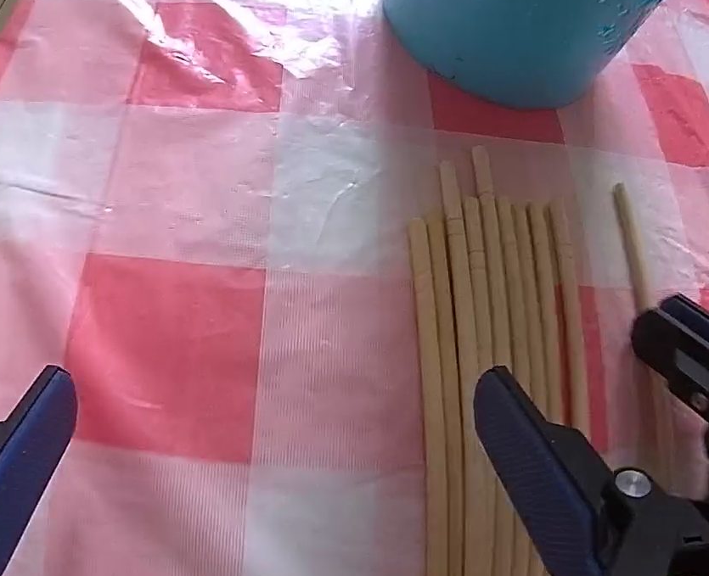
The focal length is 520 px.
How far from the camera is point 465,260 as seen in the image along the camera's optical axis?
160 mm

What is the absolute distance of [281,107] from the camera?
0.170m

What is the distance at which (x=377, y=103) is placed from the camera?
177 millimetres

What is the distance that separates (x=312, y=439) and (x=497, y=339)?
62 mm

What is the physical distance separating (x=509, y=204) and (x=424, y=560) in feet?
0.377

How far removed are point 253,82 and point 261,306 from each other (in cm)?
8.2

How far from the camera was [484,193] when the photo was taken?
17.2cm

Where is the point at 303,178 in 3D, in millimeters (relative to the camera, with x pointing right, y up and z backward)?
(-16, 35, -162)

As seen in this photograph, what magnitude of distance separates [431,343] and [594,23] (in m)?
0.113

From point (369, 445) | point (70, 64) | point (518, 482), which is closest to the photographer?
point (518, 482)

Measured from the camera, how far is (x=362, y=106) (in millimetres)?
176

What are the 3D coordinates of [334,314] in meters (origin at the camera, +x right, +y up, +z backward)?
(-0.005, -0.008, -0.149)

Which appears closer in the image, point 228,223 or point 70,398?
point 70,398

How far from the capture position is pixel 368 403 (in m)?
0.142

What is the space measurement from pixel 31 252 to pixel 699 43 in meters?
0.342

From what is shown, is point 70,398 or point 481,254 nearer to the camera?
point 70,398

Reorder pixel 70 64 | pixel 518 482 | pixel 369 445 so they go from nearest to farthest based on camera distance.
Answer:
1. pixel 518 482
2. pixel 369 445
3. pixel 70 64

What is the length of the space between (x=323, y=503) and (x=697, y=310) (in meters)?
0.131

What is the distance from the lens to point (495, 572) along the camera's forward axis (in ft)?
0.429

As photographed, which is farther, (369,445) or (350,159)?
(350,159)

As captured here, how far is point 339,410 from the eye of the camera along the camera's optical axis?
0.461 ft

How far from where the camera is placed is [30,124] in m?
0.151

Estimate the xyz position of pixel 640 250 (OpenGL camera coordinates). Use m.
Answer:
(0.108, 0.011, -0.175)
